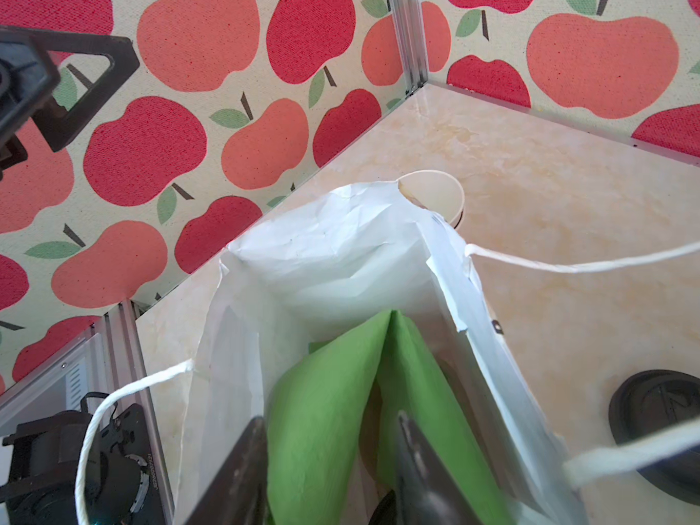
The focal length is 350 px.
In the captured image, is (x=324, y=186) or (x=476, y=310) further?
(x=324, y=186)

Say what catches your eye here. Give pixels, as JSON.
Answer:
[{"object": "green napkin", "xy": [327, 424]}]

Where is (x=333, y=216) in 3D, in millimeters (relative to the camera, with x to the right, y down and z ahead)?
(-11, -27, 211)

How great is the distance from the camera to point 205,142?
1.855 feet

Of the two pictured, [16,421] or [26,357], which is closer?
[16,421]

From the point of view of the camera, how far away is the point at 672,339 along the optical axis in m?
0.350

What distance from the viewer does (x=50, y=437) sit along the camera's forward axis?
312 millimetres

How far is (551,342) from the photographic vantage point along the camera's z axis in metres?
0.377

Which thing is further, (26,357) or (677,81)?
(26,357)

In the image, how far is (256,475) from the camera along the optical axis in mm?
82

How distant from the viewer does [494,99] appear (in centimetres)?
61.5

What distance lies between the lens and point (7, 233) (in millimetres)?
467

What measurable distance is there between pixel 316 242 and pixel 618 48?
479 mm

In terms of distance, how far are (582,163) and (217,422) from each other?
0.533 m

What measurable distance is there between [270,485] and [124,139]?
0.529 m

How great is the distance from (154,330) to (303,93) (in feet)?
1.541

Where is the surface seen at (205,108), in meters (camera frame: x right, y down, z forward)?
(-0.238, -0.236, 0.536)

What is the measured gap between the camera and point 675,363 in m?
0.339
